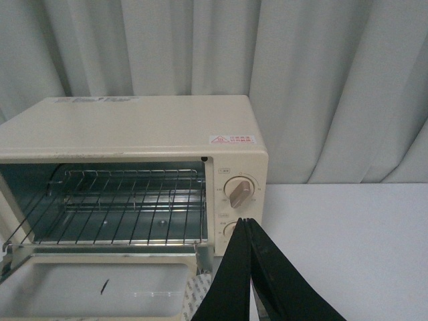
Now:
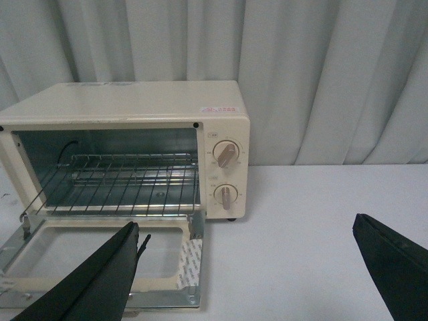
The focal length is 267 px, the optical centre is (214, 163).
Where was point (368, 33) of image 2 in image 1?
[403, 44]
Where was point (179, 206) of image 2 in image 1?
[184, 241]
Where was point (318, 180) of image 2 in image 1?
[335, 203]
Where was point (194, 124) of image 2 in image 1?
[203, 158]
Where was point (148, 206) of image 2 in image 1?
[147, 241]
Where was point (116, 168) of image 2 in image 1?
[113, 190]
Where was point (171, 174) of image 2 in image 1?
[174, 200]
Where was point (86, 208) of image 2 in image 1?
[75, 242]
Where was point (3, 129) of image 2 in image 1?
out of view
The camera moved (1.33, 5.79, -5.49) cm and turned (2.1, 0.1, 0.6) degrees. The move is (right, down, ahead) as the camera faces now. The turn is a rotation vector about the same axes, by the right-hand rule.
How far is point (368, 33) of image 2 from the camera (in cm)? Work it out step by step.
In image 1: (403, 44)
Lens distortion: small
Corrected for the turn = (403, 44) rotated by (-2.1, -0.1, -0.6) degrees = (398, 54)
Parallax in x = 398 - 368 = 30 px
Pixels from centre = 398 - 214 = 184 px
Depth = (focal length · move right - pixels from centre · move ahead) / parallax = (267 · 1.33 - 184 · (-5.49)) / 30 = (355.11 - (-1010.16)) / 30 = 1365.27 / 30 = 45.5 cm
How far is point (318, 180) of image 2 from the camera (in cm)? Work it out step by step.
In image 1: (335, 203)
Lens distortion: small
Corrected for the turn = (335, 203) rotated by (-2.1, -0.1, -0.6) degrees = (336, 212)
Parallax in y = 212 - 180 = 32 px
Pixels from centre = 212 - 163 = 49 px
Depth = (focal length · move down - pixels from centre · move ahead) / parallax = (267 · 5.79 - 49 · (-5.49)) / 32 = (1545.93 - (-269.01)) / 32 = 1814.94 / 32 = 56.7 cm
